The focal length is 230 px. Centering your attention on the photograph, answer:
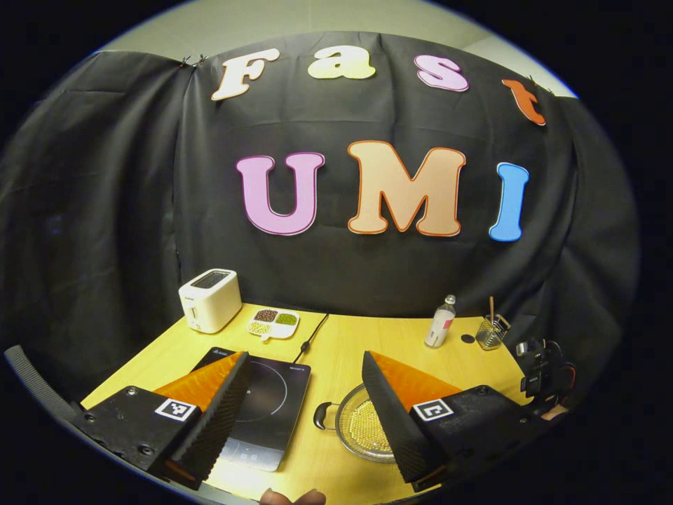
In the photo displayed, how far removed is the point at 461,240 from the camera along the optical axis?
61.4 centimetres

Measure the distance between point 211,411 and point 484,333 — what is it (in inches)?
29.74

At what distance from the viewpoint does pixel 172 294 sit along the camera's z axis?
706 millimetres

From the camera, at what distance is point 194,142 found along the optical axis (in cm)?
58.1

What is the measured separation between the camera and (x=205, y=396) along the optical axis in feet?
0.24

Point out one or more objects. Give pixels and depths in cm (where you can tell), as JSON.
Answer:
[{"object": "small white dish", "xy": [273, 322], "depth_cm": 66.5}, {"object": "pot", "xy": [359, 428]}, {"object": "cooktop", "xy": [265, 407], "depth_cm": 31.4}, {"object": "toaster", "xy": [209, 299], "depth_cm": 54.0}, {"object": "black cord", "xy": [308, 342]}]

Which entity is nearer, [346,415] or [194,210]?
[346,415]

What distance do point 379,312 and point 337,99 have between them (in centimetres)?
77.7

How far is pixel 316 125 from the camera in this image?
534 mm

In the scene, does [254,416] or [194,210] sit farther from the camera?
[194,210]

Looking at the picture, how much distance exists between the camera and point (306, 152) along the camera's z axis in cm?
56.4

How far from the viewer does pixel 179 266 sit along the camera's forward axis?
734 mm

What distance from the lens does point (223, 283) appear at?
0.61m

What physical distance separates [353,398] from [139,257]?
0.80 m

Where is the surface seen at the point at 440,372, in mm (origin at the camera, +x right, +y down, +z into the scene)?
(287, 350, 464)

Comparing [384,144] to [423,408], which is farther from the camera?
[384,144]

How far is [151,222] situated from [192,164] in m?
0.28

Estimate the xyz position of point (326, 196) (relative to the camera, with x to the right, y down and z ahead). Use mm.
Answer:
(-26, -176, 607)
